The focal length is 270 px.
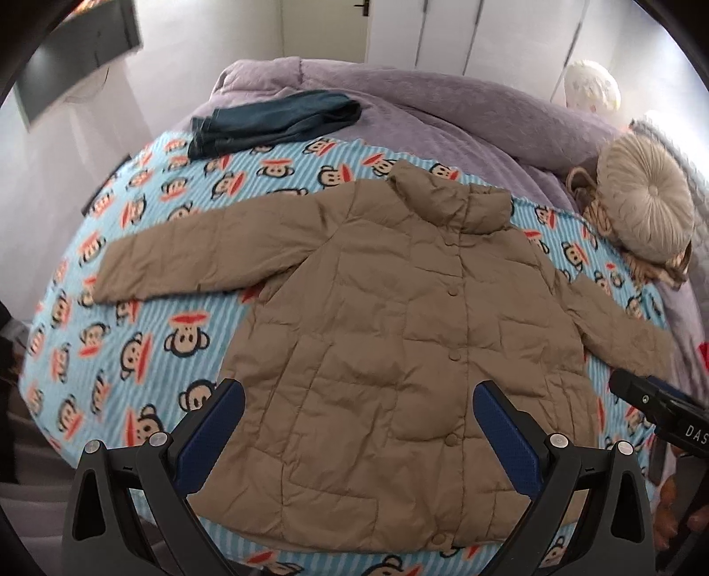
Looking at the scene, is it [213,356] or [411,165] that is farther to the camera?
[411,165]

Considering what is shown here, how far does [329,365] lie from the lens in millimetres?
299

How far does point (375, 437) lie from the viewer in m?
0.261

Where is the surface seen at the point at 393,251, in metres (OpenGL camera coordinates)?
(0.056, 0.074, -0.389)

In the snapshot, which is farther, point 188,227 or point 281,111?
point 281,111

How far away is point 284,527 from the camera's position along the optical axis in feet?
0.667

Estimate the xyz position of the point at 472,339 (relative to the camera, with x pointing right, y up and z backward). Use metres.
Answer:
(0.153, -0.047, -0.330)

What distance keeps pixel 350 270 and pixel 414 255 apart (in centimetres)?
10.2

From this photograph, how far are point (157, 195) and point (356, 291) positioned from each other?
466mm

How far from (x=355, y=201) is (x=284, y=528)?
0.451 metres

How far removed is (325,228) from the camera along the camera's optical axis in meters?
0.389

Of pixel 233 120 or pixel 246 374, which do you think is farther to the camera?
pixel 233 120

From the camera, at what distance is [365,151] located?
527 millimetres

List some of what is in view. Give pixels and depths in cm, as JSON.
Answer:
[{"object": "tan puffer jacket", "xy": [412, 328], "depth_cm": 33.0}, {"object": "bed", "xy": [146, 310], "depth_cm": 33.2}]

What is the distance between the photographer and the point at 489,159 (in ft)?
1.904

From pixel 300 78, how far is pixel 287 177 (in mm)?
596

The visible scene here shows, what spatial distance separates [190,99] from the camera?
1.174m

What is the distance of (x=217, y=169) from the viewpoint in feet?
1.566
